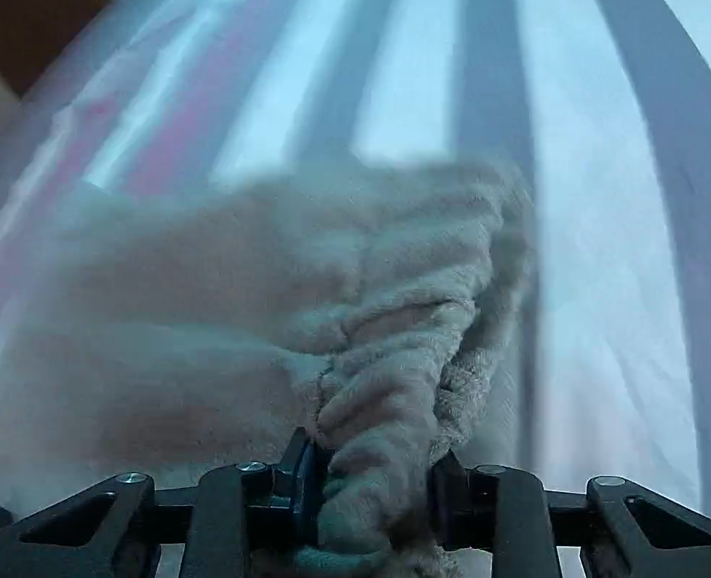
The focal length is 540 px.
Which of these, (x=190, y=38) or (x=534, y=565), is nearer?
(x=534, y=565)

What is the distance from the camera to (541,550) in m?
0.07

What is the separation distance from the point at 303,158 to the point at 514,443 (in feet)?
0.78

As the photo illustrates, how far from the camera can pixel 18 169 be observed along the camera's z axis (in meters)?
0.68

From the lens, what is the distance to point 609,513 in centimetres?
7.4

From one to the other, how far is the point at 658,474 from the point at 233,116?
401 millimetres

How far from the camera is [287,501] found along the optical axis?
9.7 centimetres

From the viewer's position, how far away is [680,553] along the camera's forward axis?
5.8cm

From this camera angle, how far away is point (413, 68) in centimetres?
36.0

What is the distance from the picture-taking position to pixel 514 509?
0.08m

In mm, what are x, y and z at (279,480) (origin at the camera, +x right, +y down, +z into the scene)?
(-15, 38, 101)

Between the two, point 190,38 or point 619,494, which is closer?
point 619,494

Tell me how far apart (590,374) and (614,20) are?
0.26 m

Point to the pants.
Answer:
(372,365)

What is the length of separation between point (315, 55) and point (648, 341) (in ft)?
1.20

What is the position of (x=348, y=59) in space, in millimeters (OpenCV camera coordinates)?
(-7, -184, 407)

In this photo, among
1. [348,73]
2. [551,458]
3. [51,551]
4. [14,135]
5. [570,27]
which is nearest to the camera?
[51,551]

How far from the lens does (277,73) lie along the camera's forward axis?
0.44 meters
